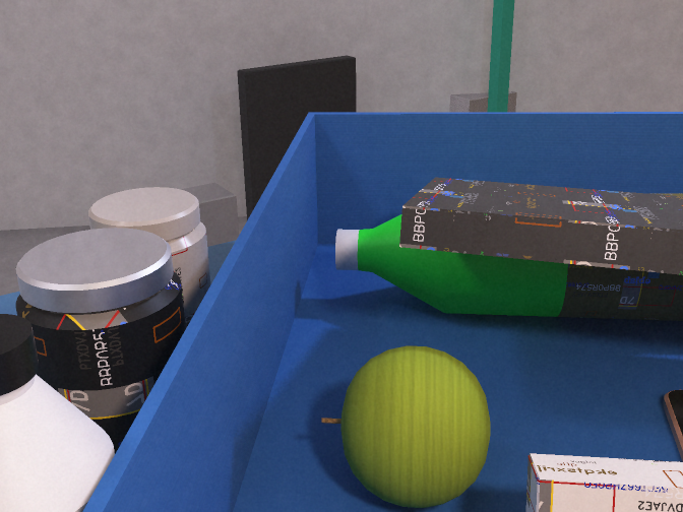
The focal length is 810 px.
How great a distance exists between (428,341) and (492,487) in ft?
0.499

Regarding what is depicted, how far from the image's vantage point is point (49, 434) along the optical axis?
0.243 m

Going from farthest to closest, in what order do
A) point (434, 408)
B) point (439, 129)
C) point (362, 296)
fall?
1. point (439, 129)
2. point (362, 296)
3. point (434, 408)

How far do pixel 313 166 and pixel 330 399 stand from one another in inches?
9.67

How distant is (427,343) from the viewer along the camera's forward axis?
0.555m

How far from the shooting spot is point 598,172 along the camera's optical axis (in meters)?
0.673

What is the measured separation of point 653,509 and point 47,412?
0.714ft

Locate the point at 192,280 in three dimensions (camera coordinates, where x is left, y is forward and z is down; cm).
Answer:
(8.9, 48.1, 1.5)

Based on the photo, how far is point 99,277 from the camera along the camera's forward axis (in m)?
0.357

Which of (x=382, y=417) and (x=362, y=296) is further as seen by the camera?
(x=362, y=296)

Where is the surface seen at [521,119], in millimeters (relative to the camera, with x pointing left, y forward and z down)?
(-145, 661, -110)

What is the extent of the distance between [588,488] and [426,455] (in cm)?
8.0

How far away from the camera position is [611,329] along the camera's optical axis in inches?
22.45

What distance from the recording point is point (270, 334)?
496mm

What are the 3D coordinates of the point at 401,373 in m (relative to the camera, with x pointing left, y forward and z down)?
(-0.028, 0.378, 0.055)

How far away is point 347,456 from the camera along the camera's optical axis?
1.284 ft

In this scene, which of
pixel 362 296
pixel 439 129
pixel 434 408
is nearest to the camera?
pixel 434 408

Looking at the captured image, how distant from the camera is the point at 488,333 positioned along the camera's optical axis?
1.860 ft

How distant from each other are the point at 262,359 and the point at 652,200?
9.84 inches

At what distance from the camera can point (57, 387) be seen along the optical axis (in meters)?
0.369

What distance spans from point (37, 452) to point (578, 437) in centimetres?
31.5

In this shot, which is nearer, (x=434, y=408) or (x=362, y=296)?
(x=434, y=408)
